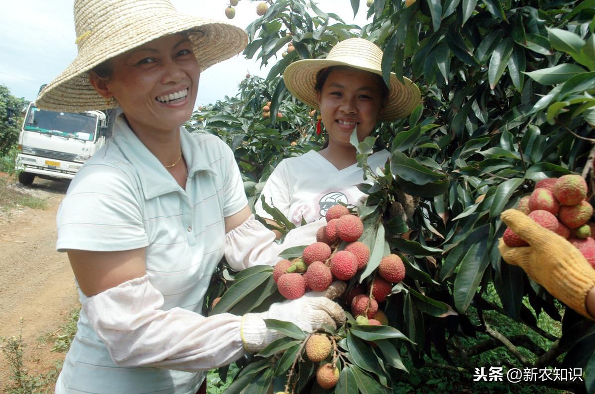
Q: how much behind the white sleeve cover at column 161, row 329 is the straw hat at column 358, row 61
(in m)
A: 0.41
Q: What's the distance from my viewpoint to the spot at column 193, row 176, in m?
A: 1.32
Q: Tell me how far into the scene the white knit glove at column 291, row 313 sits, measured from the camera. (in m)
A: 1.14
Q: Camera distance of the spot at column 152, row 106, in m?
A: 1.21
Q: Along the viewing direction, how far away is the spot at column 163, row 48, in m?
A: 1.22
